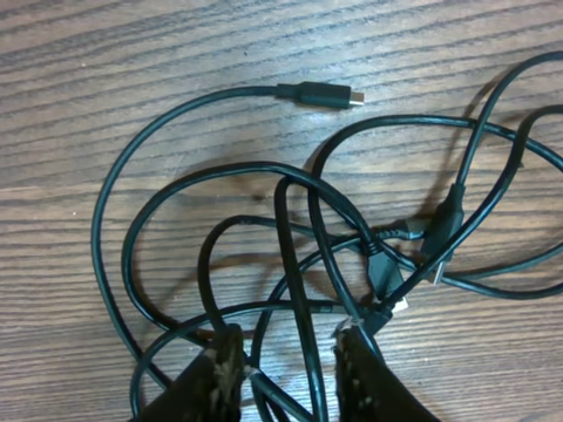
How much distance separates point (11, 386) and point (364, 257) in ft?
0.663

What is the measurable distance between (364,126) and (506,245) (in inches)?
4.10

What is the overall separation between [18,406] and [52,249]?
9.3 cm

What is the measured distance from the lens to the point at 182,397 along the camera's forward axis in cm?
6.0

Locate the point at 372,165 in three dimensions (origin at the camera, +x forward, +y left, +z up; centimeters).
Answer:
(19.3, -4.7, 2.3)

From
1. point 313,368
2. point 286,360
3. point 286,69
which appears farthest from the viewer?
point 286,360

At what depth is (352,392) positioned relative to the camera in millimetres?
74

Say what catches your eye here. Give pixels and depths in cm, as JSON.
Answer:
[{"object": "free plug", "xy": [323, 95], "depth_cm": 18.0}]

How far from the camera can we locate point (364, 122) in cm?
18.7

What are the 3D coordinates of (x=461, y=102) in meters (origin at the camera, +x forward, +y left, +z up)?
(0.189, -0.091, 0.055)

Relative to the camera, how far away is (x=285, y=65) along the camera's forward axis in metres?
0.183

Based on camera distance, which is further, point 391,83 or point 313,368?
point 391,83

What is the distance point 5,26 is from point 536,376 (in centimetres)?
33.6

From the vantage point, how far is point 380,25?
7.13 inches

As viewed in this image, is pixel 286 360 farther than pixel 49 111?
Yes

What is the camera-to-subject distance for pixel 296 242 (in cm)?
19.9

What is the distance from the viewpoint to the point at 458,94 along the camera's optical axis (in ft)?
0.618

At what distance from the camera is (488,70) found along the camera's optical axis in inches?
7.35
